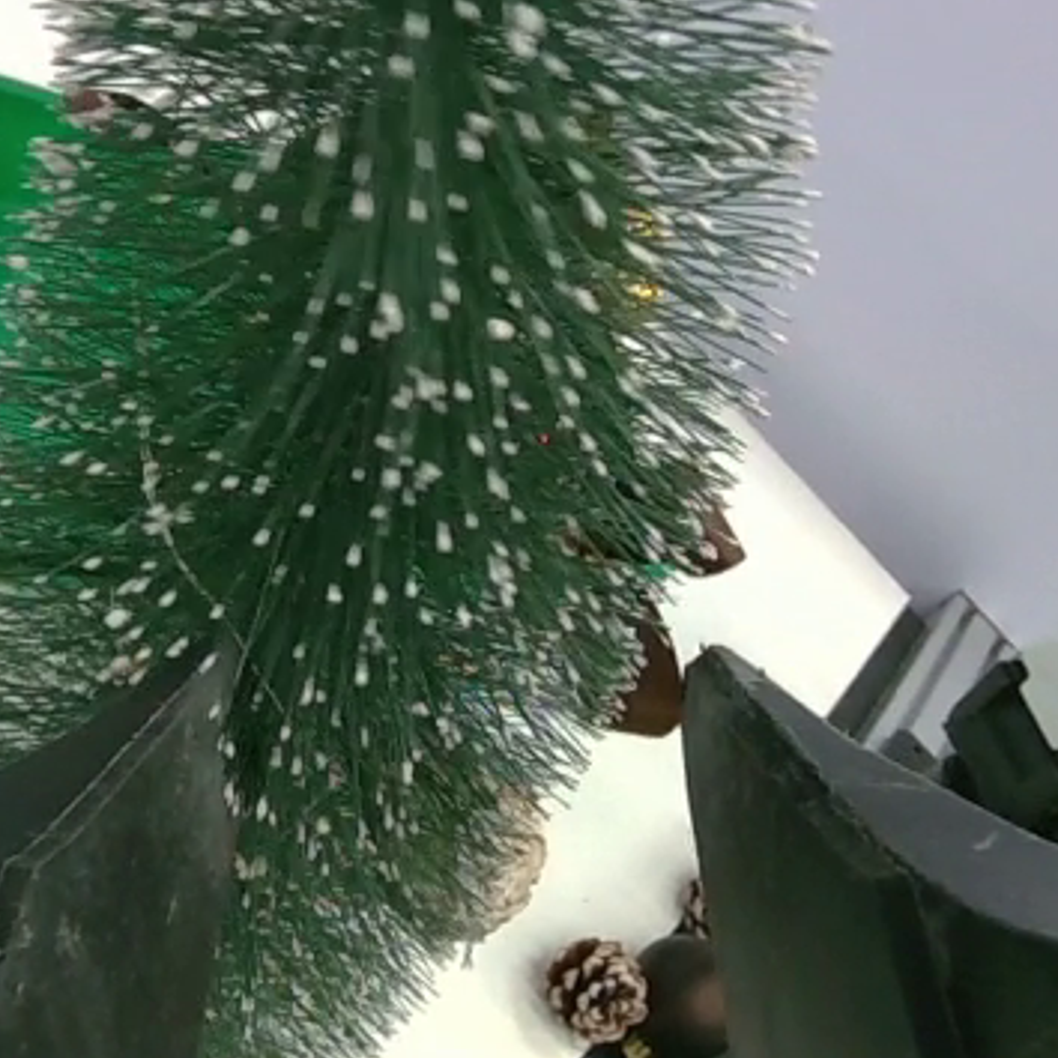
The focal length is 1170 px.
When the tree is pulled away from the pine cone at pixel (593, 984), which side of the tree goes last, right or left? Answer: right
If a cord tied at the lens exactly reached the tree, would it be too short for the pine cone? Answer: yes
If the picture were mirrored horizontally, on which side of the tree would the pine cone show up, right or left? Answer: left
